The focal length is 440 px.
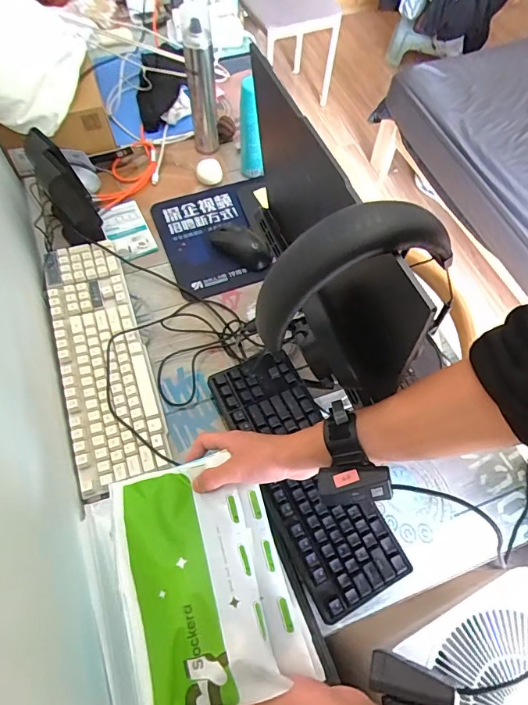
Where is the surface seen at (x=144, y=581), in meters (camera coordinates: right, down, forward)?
(-0.115, 0.221, 0.426)

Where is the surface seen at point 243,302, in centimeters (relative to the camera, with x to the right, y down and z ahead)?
(-3.7, -8.9, 77.8)

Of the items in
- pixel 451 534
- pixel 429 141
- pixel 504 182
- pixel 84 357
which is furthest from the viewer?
pixel 429 141

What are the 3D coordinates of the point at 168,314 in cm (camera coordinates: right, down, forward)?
(-16.6, -6.6, 76.2)

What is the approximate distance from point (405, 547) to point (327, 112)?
2.046 meters

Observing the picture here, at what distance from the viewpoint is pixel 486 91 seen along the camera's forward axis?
1.517 metres

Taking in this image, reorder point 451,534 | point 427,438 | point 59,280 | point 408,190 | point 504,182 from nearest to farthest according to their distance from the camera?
1. point 427,438
2. point 451,534
3. point 59,280
4. point 504,182
5. point 408,190

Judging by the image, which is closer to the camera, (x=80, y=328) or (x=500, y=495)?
(x=500, y=495)

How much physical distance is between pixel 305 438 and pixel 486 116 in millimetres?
1503

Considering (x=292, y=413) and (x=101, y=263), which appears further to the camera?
(x=101, y=263)

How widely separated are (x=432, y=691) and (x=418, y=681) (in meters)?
0.012

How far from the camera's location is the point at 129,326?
0.727 m

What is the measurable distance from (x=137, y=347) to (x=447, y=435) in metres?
0.486

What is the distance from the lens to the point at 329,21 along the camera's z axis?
184.3 centimetres

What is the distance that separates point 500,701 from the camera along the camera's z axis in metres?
0.527

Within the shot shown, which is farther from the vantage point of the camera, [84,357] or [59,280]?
[59,280]

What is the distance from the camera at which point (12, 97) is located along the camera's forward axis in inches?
30.20

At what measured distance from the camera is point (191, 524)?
1.474 feet

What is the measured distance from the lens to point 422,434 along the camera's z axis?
0.418m

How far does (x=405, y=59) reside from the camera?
7.267 ft

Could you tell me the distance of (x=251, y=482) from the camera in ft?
1.582

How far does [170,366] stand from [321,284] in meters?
0.443

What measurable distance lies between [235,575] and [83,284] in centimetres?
55.2
